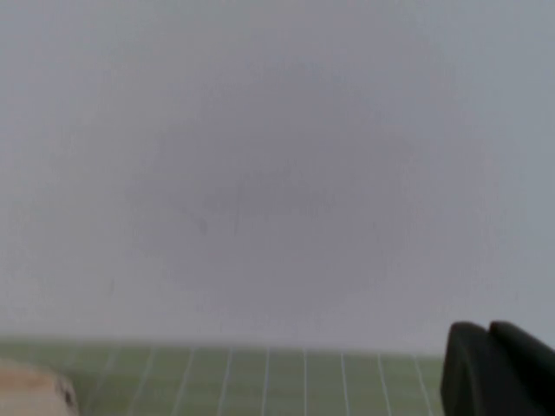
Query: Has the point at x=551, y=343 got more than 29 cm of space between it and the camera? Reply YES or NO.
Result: YES.
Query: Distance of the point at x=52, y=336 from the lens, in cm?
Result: 68.1 cm.
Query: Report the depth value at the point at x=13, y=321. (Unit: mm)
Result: 698 mm.
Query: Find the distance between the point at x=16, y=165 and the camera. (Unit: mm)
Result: 614 mm.
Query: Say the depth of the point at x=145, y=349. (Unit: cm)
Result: 67.2 cm.
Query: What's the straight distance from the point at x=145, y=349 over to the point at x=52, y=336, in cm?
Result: 12.2 cm.
